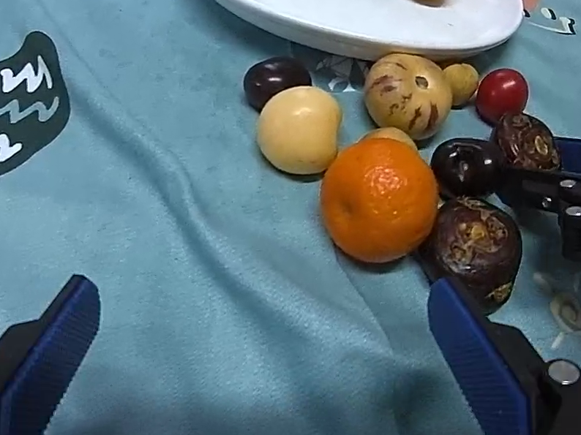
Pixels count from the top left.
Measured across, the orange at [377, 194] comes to 4.4 cm.
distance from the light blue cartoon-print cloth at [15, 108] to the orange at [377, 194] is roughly 18.5 cm
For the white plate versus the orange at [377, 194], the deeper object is the white plate.
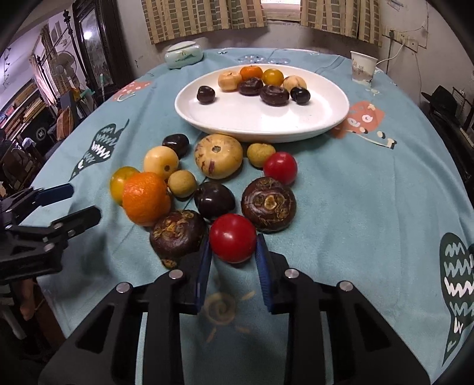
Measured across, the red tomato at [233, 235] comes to 2.9 cm.
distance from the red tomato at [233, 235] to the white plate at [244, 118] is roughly 17.6 cm
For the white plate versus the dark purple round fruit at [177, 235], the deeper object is the white plate.
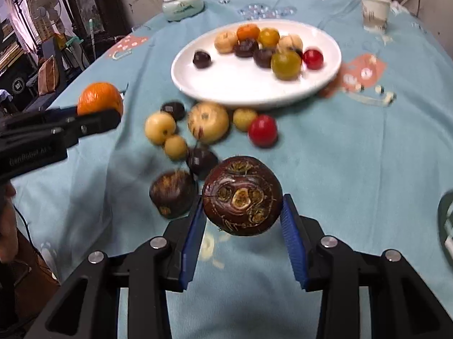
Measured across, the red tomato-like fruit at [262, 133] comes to 2.9 cm.
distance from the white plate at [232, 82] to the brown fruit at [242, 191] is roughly 22.8 cm
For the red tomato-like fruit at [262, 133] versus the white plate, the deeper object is the white plate.
